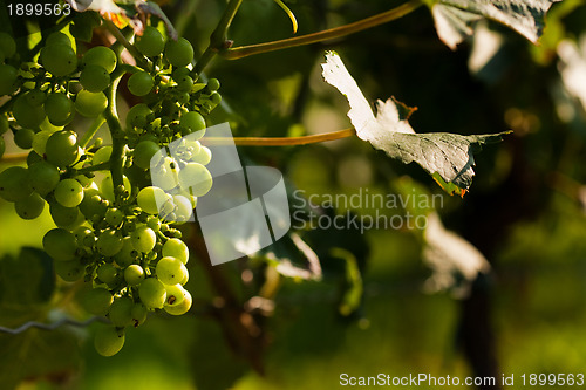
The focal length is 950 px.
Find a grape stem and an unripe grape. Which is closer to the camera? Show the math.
Grape stem: pixel (280, 139), depth ≈ 36.4 cm
Unripe grape: pixel (59, 59), depth ≈ 29.5 cm
Compare the depths: 29.5 < 36.4
Closer: unripe grape
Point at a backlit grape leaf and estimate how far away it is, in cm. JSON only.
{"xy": [404, 138], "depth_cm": 33.1}
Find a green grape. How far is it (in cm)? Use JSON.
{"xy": [62, 148], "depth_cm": 29.6}
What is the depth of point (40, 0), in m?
0.33
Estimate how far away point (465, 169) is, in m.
0.32
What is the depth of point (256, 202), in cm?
44.4
